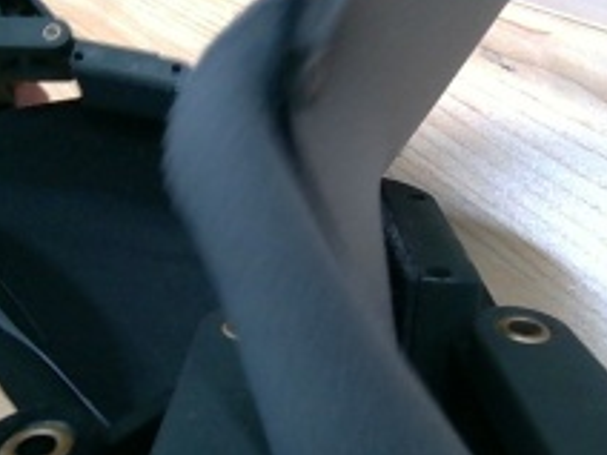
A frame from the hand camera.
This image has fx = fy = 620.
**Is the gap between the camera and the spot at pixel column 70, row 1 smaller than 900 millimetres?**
yes

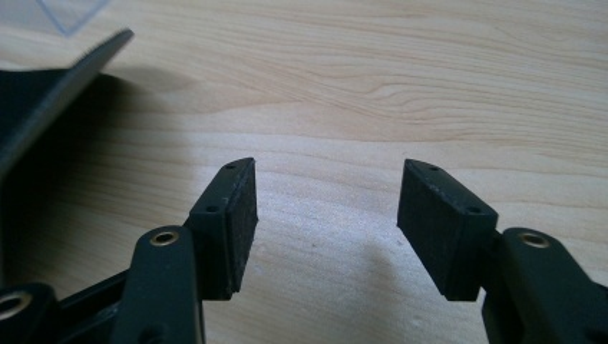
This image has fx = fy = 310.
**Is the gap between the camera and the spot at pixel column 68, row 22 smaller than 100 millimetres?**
no

